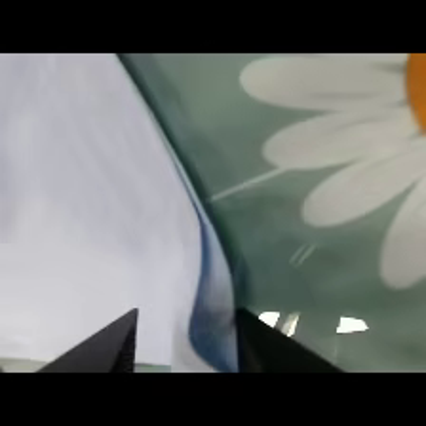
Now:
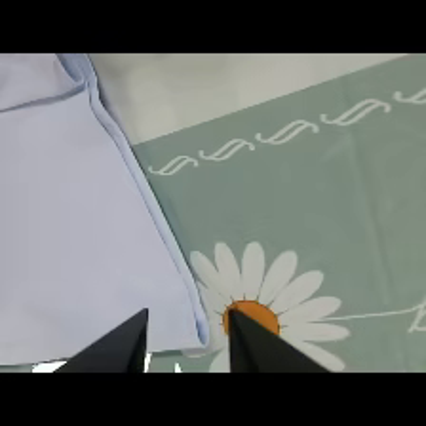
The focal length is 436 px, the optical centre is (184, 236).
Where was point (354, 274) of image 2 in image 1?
out of view
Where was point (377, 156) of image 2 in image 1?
out of view
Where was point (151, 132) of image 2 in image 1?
out of view
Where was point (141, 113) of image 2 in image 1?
out of view
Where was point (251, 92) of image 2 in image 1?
out of view
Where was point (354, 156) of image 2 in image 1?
out of view
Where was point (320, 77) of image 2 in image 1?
out of view
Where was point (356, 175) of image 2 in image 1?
out of view
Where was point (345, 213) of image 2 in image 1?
out of view
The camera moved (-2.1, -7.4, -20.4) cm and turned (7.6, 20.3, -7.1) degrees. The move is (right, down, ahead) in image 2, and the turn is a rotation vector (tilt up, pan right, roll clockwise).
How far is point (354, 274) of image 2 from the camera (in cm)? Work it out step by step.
Match in image 1: out of view, so can't triangulate
Estimated depth ≈ 26.7 cm
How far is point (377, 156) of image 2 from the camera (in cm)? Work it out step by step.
Match in image 1: out of view, so can't triangulate
Estimated depth ≈ 23.5 cm
